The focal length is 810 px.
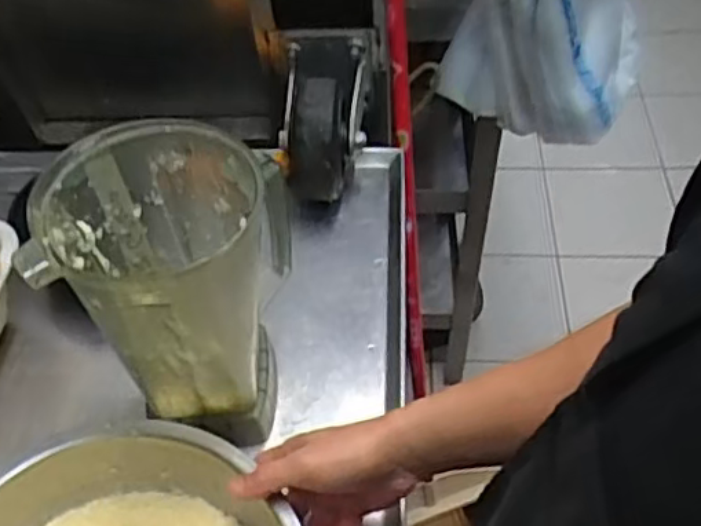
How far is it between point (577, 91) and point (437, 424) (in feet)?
1.986

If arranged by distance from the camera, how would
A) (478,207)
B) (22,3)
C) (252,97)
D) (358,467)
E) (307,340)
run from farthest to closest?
(478,207), (252,97), (22,3), (307,340), (358,467)

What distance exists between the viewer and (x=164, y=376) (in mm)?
617

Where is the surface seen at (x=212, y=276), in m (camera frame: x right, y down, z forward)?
(-0.087, 0.008, 0.507)

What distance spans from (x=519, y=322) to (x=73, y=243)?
157.5 centimetres

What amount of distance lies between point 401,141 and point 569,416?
791mm

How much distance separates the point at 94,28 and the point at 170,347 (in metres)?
0.586

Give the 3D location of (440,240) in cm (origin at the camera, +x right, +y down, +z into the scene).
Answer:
(18.8, -4.8, 170.0)

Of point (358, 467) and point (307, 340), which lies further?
point (307, 340)

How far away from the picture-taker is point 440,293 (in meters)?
1.659

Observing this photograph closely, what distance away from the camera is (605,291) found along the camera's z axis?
2.004m

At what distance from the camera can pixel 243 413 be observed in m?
0.679

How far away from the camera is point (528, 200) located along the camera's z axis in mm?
2036

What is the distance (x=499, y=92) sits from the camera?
1.039 metres

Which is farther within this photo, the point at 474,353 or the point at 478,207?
the point at 474,353

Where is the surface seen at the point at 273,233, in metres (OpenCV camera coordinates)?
(-0.064, -0.025, 0.668)

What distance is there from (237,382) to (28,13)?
55.3 cm

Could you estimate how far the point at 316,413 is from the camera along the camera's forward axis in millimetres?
726

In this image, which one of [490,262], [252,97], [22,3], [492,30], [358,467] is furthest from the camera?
[490,262]

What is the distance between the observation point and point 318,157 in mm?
807

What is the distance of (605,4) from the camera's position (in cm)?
97.8

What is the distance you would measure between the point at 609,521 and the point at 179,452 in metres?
0.431
